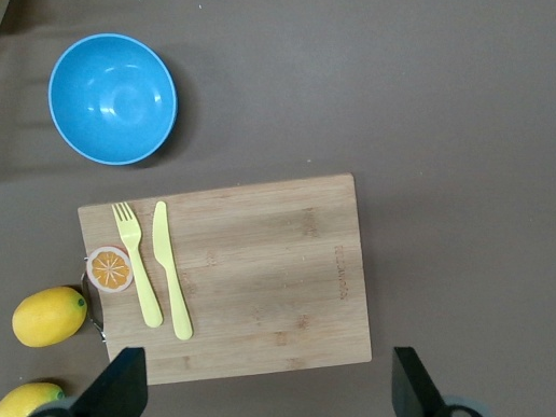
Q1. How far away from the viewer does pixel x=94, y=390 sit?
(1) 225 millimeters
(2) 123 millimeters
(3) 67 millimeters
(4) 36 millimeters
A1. 2

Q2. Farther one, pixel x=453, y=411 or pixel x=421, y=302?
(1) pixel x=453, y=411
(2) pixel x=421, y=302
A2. 2

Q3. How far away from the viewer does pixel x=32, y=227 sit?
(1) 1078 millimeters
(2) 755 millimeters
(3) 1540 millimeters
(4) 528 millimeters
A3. 4

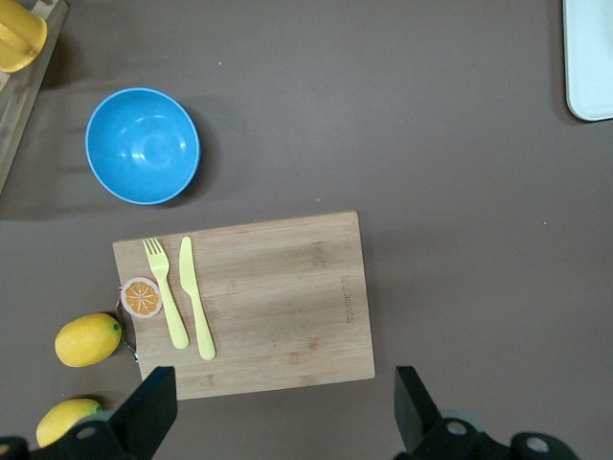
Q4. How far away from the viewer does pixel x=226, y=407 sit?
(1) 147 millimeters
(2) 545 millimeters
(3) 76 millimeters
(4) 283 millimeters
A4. 2

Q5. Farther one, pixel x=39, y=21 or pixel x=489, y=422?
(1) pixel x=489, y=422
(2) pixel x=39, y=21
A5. 1

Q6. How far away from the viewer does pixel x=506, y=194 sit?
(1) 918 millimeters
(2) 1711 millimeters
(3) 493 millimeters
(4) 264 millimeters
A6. 3

